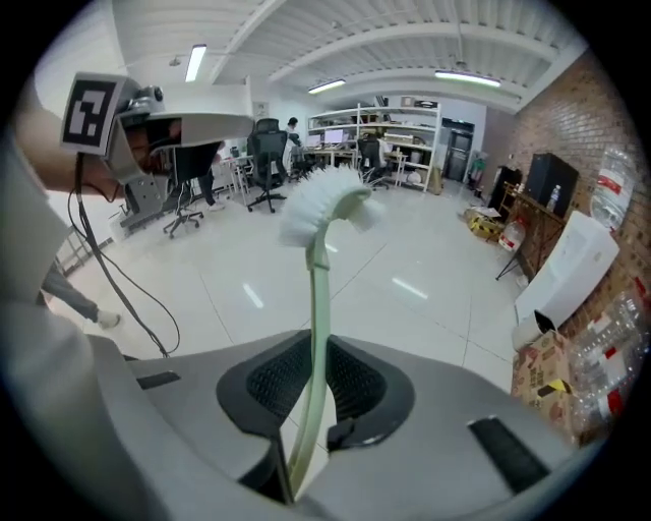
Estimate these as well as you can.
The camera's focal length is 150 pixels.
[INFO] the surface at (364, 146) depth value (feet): 8
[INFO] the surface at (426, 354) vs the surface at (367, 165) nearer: surface at (426, 354)
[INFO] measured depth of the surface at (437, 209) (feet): 7
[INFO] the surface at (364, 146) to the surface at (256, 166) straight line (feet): 7
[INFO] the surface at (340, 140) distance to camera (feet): 12
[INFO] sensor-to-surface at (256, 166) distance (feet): 6
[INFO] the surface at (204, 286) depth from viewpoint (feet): 3
